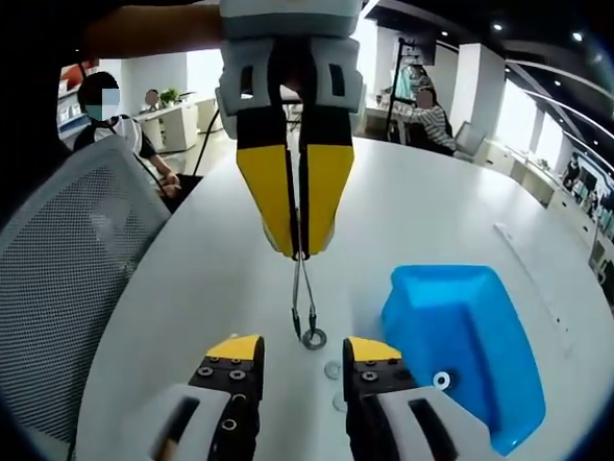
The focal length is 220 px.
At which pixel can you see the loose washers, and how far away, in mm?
[333,371], 139 mm

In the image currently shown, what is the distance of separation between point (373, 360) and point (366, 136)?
2.880 meters

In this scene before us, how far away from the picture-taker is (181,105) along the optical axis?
2.444m

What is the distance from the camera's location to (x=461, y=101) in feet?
9.145

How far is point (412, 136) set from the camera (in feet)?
6.721

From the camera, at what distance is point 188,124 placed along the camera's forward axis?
272.9 centimetres

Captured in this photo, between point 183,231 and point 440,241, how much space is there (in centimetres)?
34.9

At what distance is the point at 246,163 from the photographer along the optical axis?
3.32 inches

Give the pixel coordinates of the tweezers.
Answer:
(302, 291)

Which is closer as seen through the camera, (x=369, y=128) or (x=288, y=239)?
(x=288, y=239)

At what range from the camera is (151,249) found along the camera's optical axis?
0.736 feet

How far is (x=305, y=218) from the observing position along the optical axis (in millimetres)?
88

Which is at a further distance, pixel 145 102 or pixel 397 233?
pixel 145 102

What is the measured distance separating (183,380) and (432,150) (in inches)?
94.93

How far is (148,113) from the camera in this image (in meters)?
2.439

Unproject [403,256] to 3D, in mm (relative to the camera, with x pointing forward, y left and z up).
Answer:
(244, -116, -30)

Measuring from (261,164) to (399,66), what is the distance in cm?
200.4

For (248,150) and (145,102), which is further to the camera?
(145,102)

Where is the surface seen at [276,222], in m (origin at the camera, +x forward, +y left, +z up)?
(0.086, 0.012, 0.003)
